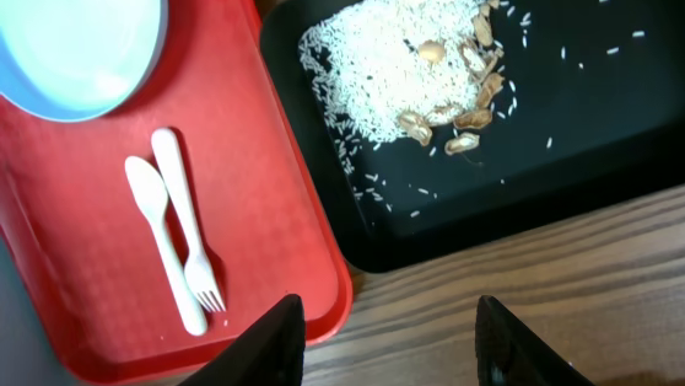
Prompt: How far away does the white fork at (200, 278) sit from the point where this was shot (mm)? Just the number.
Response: 327

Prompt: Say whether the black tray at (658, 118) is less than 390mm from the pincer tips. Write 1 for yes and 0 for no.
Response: 1

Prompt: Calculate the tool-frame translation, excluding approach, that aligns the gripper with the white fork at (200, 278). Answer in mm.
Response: 157 to the left, 148 down

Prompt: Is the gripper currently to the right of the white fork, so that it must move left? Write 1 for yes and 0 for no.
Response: 1

